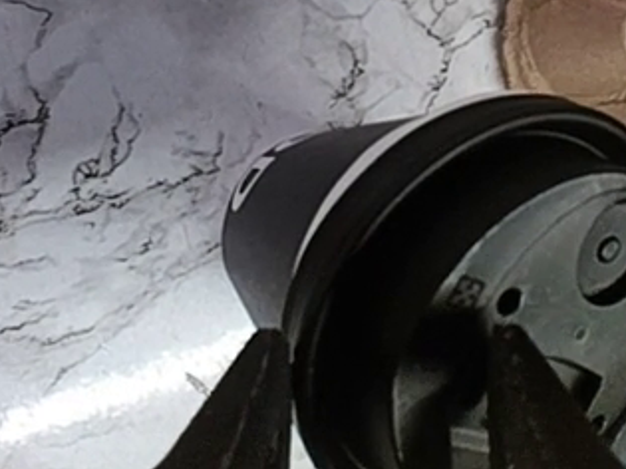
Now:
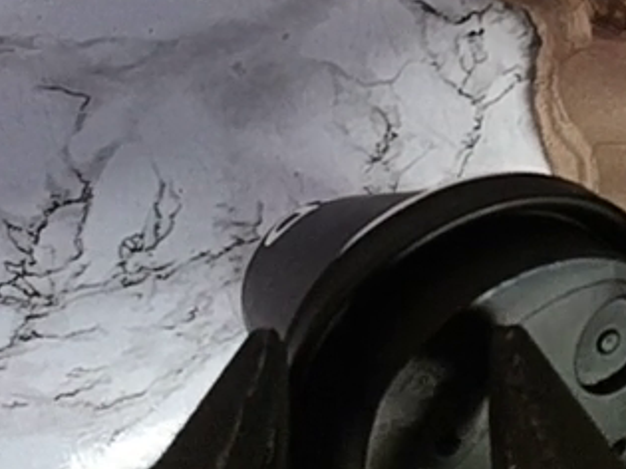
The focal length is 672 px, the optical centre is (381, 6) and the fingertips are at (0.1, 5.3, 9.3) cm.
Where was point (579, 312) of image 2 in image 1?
[574, 229]
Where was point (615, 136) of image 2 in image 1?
[582, 87]
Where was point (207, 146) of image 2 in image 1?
[170, 70]
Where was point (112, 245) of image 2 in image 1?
[66, 169]
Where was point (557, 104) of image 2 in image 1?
[525, 52]
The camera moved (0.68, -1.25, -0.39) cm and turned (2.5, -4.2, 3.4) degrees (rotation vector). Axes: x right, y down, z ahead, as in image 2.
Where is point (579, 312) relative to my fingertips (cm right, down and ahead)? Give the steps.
Same point in image 1: (574, 229)
Lens distortion: too large to triangulate
Depth by eye ≈ 9.9 cm
Right of the camera ≈ 3.2 cm
Down from the camera ≈ 5.0 cm
From the fingertips = (right, down, depth) - fingertips = (3.2, 5.0, 9.9) - (0.1, 5.3, 9.3) = (3.1, -0.3, 0.6) cm
Between the fingers? maybe
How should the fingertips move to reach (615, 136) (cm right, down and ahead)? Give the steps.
Same point in image 1: (582, 87)
Lens distortion: too large to triangulate
Depth by eye ≈ 23.4 cm
Right of the camera ≈ 8.6 cm
Down from the camera ≈ 4.7 cm
From the fingertips = (right, down, depth) - fingertips = (8.6, 4.7, 23.4) - (0.1, 5.3, 9.3) = (8.5, -0.6, 14.1) cm
Between the fingers? no
